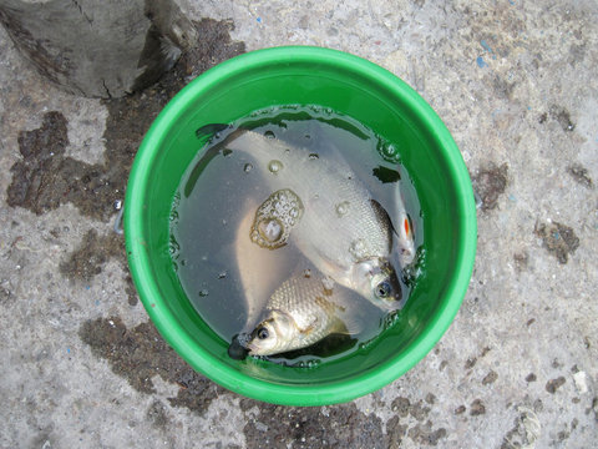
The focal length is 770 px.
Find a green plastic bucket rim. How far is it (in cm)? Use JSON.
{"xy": [212, 361], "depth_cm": 60.6}
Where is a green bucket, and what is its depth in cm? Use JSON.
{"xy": [351, 101], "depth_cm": 68.1}
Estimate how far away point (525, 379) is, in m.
0.818
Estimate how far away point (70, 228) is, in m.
0.790
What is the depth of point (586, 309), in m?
0.838
